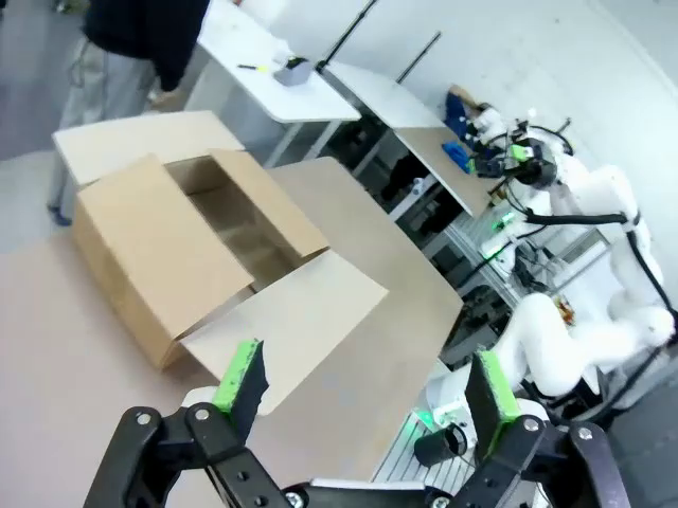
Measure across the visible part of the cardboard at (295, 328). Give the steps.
Actual span ≈ 12.4 cm
Edge pixels: (260, 293), (325, 358)
Span in the image = √((325 - 260)² + (358 - 293)²) = 92 px
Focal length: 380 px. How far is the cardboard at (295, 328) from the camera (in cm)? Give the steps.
Distance = focal length × actual span / span in the image = 380 × 12.4 / 92 = 51.2 cm
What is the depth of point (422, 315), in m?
0.910
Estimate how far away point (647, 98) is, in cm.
202.1
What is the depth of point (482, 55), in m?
2.566
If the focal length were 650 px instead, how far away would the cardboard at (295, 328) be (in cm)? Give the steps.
Distance = focal length × actual span / span in the image = 650 × 12.4 / 92 = 87.6 cm
